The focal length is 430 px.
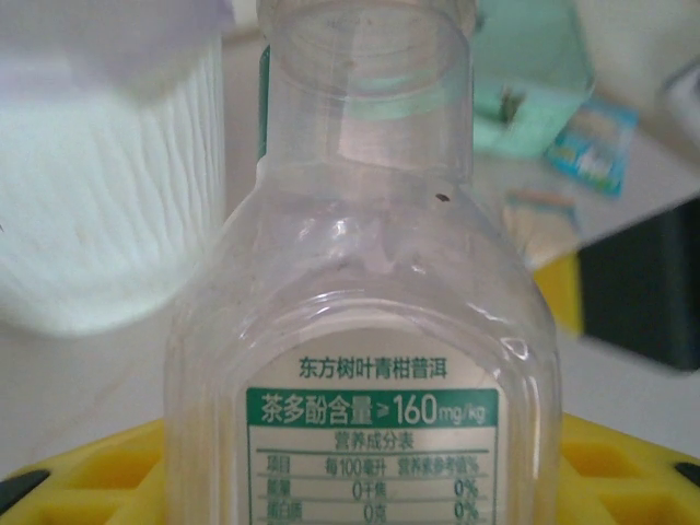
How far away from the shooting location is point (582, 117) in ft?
1.722

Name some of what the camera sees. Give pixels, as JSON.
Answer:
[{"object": "green-and-white label", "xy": [376, 427]}]

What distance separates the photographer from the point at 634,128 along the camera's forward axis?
1.811ft

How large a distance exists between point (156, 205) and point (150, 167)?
0.091 feet

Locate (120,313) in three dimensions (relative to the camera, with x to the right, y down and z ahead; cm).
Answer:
(-15.0, 3.4, 27.9)

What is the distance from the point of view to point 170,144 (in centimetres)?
20.1

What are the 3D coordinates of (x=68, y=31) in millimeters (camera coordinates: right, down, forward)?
(-75, -61, 113)

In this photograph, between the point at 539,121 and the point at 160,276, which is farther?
the point at 539,121

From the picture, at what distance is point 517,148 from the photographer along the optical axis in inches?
18.39

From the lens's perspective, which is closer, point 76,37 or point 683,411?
point 76,37

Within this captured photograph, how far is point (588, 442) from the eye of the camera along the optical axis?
6.8cm

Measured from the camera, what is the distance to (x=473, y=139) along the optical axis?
0.450 meters

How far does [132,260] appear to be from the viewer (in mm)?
240

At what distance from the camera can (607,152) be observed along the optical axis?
50.1 centimetres

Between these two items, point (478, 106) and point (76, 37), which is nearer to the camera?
point (76, 37)

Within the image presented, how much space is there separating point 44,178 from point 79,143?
0.067ft

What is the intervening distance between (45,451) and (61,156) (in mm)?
220

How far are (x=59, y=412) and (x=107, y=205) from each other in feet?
0.590
